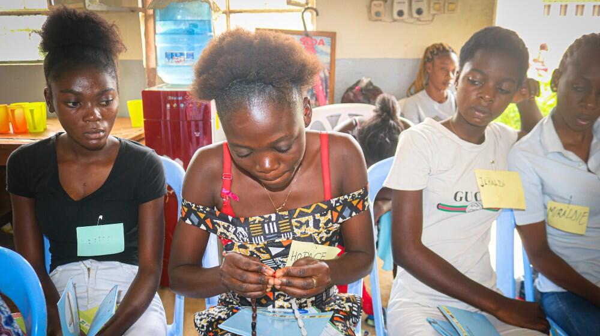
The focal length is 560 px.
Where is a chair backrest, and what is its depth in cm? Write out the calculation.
Pixel: (505, 253)
Edge pixels: (505, 209), (507, 296)
Size in pixels = √((507 − 505)² + (296 − 209)²) = 87 px
True size ≈ 25.1 cm
Depth = focal length × true size ÷ size in pixels = 560 × 25.1 ÷ 87 = 161.6 cm
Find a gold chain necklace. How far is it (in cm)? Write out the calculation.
Pixel: (288, 193)
Edge pixels: (272, 204), (301, 164)
Size in pixels = √((301 − 272)² + (204 − 164)²) = 49 px
True size ≈ 12.4 cm
Depth = focal length × true size ÷ size in pixels = 560 × 12.4 ÷ 49 = 141.7 cm
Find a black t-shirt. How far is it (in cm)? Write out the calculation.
Pixel: (86, 211)
Edge pixels: (6, 189), (164, 194)
Size in pixels = √((164 − 6)² + (194 − 189)²) = 158 px
True size ≈ 42.4 cm
Depth = focal length × true size ÷ size in pixels = 560 × 42.4 ÷ 158 = 150.3 cm
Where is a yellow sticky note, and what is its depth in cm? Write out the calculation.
Pixel: (310, 252)
Edge pixels: (290, 252), (339, 251)
Size in pixels = √((339 − 290)² + (252 − 251)²) = 49 px
True size ≈ 11.5 cm
Depth = focal length × true size ÷ size in pixels = 560 × 11.5 ÷ 49 = 131.4 cm
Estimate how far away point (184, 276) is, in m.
1.335
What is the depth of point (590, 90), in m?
1.490
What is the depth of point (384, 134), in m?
2.103
